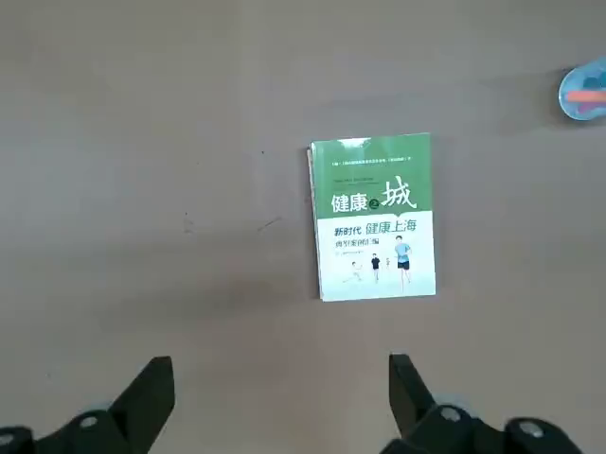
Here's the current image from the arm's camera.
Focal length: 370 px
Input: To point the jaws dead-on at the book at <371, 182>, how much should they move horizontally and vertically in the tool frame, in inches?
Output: Right: 4.2 in, then up: 3.1 in.
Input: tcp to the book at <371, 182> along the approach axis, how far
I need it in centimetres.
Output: 39.3 cm.
